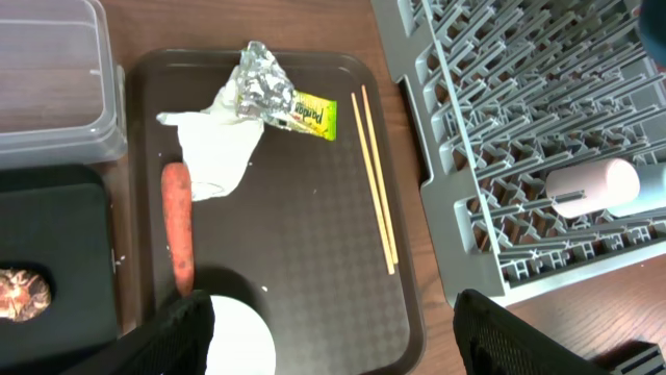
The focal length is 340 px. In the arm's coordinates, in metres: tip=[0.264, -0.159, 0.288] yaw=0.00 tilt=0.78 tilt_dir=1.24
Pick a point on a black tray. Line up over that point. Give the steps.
Black tray: pixel (57, 240)
Where the gripper would land: (248, 288)
Error right in the picture ≈ -0.182 m
Error up in the picture ≈ 0.041 m
Picture right, in the arm's axes = (cos(yaw), sin(yaw)) = (cos(0.00), sin(0.00)) = (1.000, 0.000)
Picture up, in the arm's axes = (-sin(yaw), cos(yaw)) = (0.000, 1.000)
Move = error right · picture right + error up · picture up = -0.182 · (1.000, 0.000) + 0.041 · (0.000, 1.000) = (-0.182, 0.041) m
Goal = tip + move = (0.264, -0.159) + (-0.182, 0.041) = (0.082, -0.118) m
Distance to move = √((-0.182)² + 0.041²) = 0.187 m
Lined up before moving (within 0.02 m)? 0.187 ≥ 0.02, so no
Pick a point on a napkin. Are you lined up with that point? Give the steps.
Napkin: pixel (220, 151)
Where the gripper would land: (248, 288)
Error right in the picture ≈ -0.043 m
Error up in the picture ≈ 0.145 m
Picture right, in the arm's axes = (cos(yaw), sin(yaw)) = (cos(0.00), sin(0.00)) = (1.000, 0.000)
Picture up, in the arm's axes = (-sin(yaw), cos(yaw)) = (0.000, 1.000)
Move = error right · picture right + error up · picture up = -0.043 · (1.000, 0.000) + 0.145 · (0.000, 1.000) = (-0.043, 0.145) m
Goal = tip + move = (0.264, -0.159) + (-0.043, 0.145) = (0.221, -0.014) m
Distance to move = √((-0.043)² + 0.145²) = 0.151 m
Lined up (within 0.02 m)? 0.151 ≥ 0.02, so no
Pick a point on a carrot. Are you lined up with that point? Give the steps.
Carrot: pixel (179, 223)
Where the gripper would land: (248, 288)
Error right in the picture ≈ -0.074 m
Error up in the picture ≈ 0.061 m
Picture right, in the arm's axes = (cos(yaw), sin(yaw)) = (cos(0.00), sin(0.00)) = (1.000, 0.000)
Picture up, in the arm's axes = (-sin(yaw), cos(yaw)) = (0.000, 1.000)
Move = error right · picture right + error up · picture up = -0.074 · (1.000, 0.000) + 0.061 · (0.000, 1.000) = (-0.074, 0.061) m
Goal = tip + move = (0.264, -0.159) + (-0.074, 0.061) = (0.190, -0.098) m
Distance to move = √((-0.074)² + 0.061²) = 0.096 m
Lined up (within 0.02 m)? 0.096 ≥ 0.02, so no
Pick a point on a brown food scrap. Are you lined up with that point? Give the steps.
Brown food scrap: pixel (18, 295)
Where the gripper would land: (248, 288)
Error right in the picture ≈ -0.195 m
Error up in the picture ≈ -0.008 m
Picture right, in the arm's axes = (cos(yaw), sin(yaw)) = (cos(0.00), sin(0.00)) = (1.000, 0.000)
Picture up, in the arm's axes = (-sin(yaw), cos(yaw)) = (0.000, 1.000)
Move = error right · picture right + error up · picture up = -0.195 · (1.000, 0.000) + (-0.008) · (0.000, 1.000) = (-0.195, -0.008) m
Goal = tip + move = (0.264, -0.159) + (-0.195, -0.008) = (0.069, -0.167) m
Distance to move = √((-0.195)² + (-0.008)²) = 0.195 m
Lined up (within 0.02 m)? 0.195 ≥ 0.02, so no
